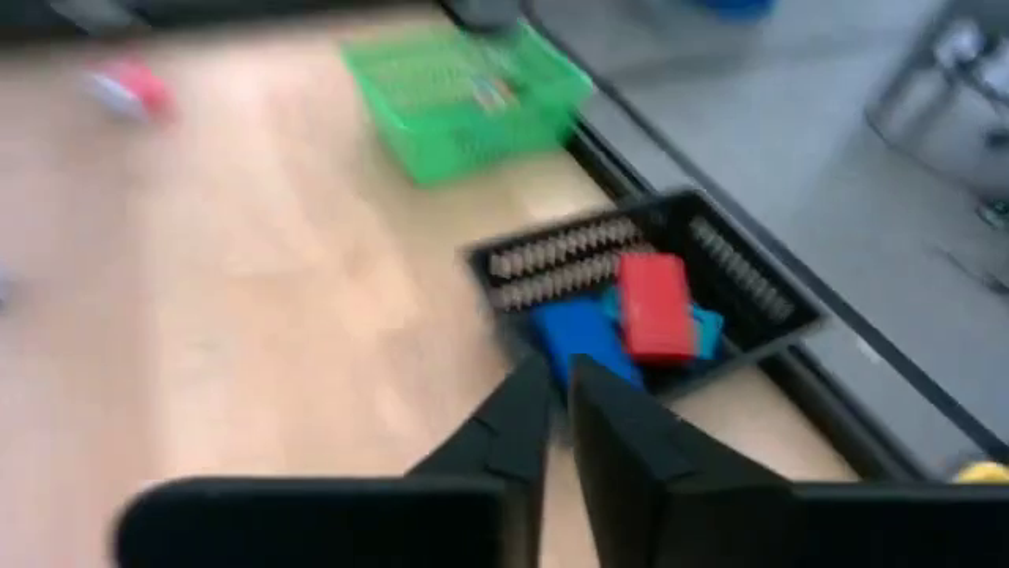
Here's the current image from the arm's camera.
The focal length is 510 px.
For the black tray at pixel [741, 317] to be centred across the width of the image, it must move to the left.
For the black tray at pixel [741, 317] to get to the blue block at pixel [582, 338], it must be dragged across the image to the left.
